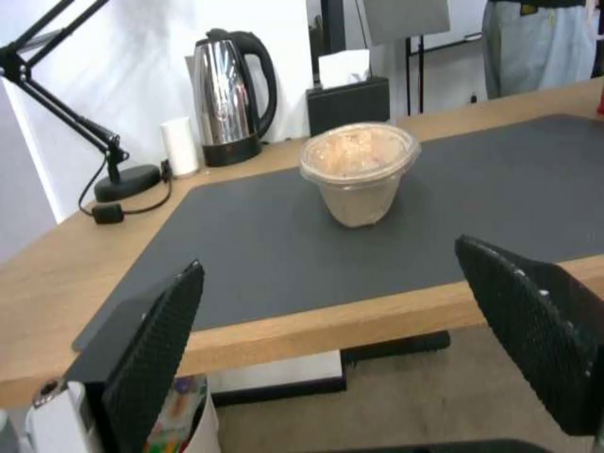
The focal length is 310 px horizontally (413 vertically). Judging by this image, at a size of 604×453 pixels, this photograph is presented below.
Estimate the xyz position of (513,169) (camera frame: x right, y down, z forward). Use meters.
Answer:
(0.300, -0.063, 0.430)

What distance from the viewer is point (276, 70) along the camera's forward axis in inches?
32.14

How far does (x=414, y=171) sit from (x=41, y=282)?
0.545m

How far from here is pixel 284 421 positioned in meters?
1.182

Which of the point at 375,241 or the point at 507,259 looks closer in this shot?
the point at 507,259

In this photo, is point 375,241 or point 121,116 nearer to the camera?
point 375,241

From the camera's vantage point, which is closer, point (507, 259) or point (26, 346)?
point (507, 259)

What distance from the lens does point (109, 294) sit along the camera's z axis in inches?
13.43

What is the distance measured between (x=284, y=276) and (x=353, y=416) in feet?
3.299

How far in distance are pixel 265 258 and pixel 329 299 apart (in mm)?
105

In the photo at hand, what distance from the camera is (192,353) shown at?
0.247 meters

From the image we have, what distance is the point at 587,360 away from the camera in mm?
68

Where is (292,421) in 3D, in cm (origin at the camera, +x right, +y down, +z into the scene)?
(-3.2, 55.6, 118.2)

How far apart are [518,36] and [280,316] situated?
129.2 cm

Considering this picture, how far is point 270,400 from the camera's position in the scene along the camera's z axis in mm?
1267

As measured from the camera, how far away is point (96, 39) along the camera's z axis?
2.630 ft

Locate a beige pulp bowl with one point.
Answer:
(358, 170)

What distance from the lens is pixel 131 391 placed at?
0.241 feet
